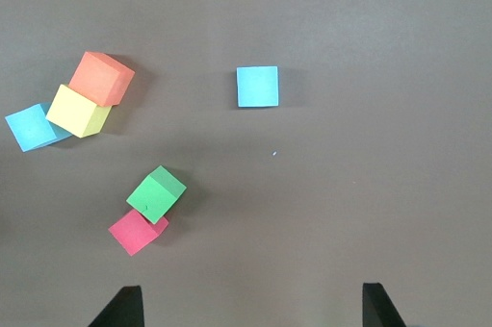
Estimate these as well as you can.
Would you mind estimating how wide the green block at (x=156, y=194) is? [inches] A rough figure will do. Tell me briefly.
About 3 inches, judging by the image.
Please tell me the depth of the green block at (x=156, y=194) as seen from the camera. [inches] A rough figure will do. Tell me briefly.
Estimated at 23 inches.
